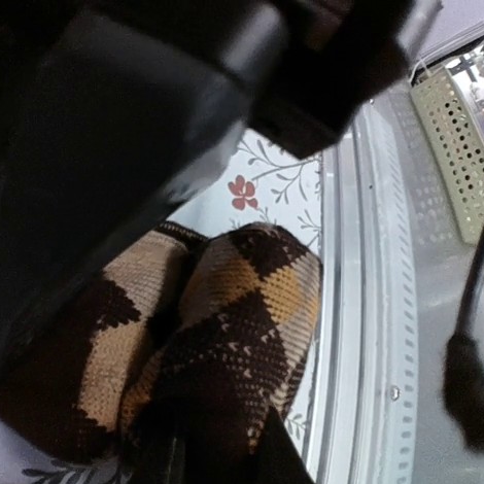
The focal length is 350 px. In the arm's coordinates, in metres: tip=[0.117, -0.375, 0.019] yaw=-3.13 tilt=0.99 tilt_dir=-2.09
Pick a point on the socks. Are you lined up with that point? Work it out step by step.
Socks: pixel (233, 299)
Where the gripper would land if it went straight down: (220, 420)
Offset right in the image ≈ -0.007 m (as if seen from straight overhead; perspective puts the point's pixel right of the landing spot)
Offset up in the image ≈ 0.034 m
Image right, in the arm's axes = (cos(yaw), sin(yaw)) = (cos(-3.13), sin(-3.13)) = (-1.000, -0.012)
Image up, in the arm's axes = (-sin(yaw), cos(yaw)) = (0.012, -1.000)
Move = offset right × image right + offset up × image up = -0.007 × (-1.000, -0.012) + 0.034 × (0.012, -1.000) = (0.007, -0.034) m
Goal = tip + move = (0.117, -0.375) + (0.007, -0.034) = (0.124, -0.409) m
Length of the move = √(0.007² + (-0.034)²) = 0.035 m
Lined up (within 0.02 m)? 0.035 ≥ 0.02, so no
